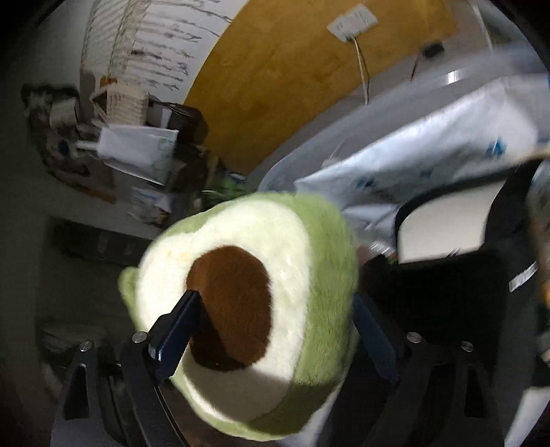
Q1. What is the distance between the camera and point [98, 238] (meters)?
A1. 1.435

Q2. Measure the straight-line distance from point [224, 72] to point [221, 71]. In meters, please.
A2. 0.015

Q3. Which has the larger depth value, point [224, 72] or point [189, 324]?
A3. point [224, 72]

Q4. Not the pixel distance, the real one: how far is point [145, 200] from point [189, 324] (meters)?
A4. 1.457

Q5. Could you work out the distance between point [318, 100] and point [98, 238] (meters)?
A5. 2.019

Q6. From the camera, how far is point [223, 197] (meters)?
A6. 1.166

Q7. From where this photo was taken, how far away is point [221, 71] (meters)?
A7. 0.622

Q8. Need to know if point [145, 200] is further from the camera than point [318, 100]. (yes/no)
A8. Yes.

